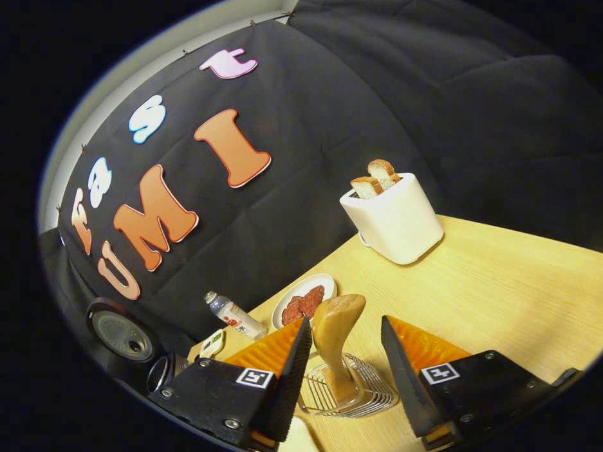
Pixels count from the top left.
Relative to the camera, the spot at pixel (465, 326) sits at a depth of 146 millimeters.
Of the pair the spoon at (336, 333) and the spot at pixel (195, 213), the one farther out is the spot at pixel (195, 213).
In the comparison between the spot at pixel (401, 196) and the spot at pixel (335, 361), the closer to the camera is the spot at pixel (335, 361).
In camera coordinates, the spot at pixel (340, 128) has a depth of 565 millimeters.
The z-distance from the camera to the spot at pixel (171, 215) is 580 millimeters.
